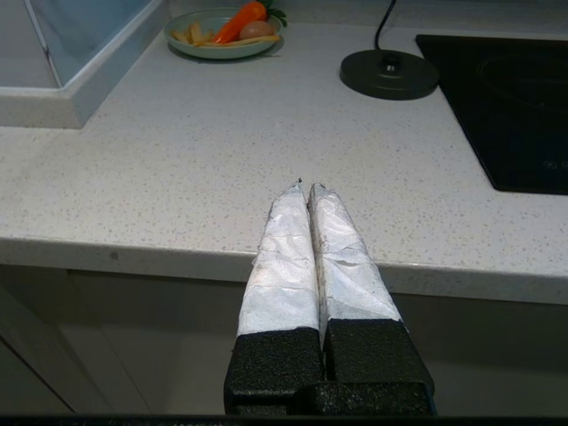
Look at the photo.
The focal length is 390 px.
**Question:** From the camera, how far is the cooktop at (549, 100)? Use a full sentence.
**Answer:** The distance from the camera to the cooktop at (549, 100) comes out to 52.2 cm.

**Question:** From the camera, how far is the point at (50, 267)? Use a full sentence.
**Answer:** The distance from the camera to the point at (50, 267) comes out to 34.9 cm.

**Question:** From the camera, how far is the point at (403, 52)? Use a full sentence.
**Answer:** The distance from the camera to the point at (403, 52) comes out to 60.2 cm.

**Question:** From the camera, how far is the point at (120, 96)? Use a full sentence.
**Answer:** The distance from the camera to the point at (120, 96) comes out to 51.2 cm.

**Question:** From the camera, how far is the point at (473, 23)? Use a full sentence.
**Answer:** The distance from the camera to the point at (473, 23) comes out to 73.0 cm.

**Question:** From the camera, how far is the point at (90, 54)? Use a full sentence.
**Answer:** The distance from the camera to the point at (90, 54) comes out to 48.5 cm.

**Question:** Out of the point at (31, 247) and the point at (482, 165), which one is the farther away? Use a full sentence.
**Answer:** Seen from the camera, of the point at (31, 247) and the point at (482, 165) the further one is the point at (482, 165).

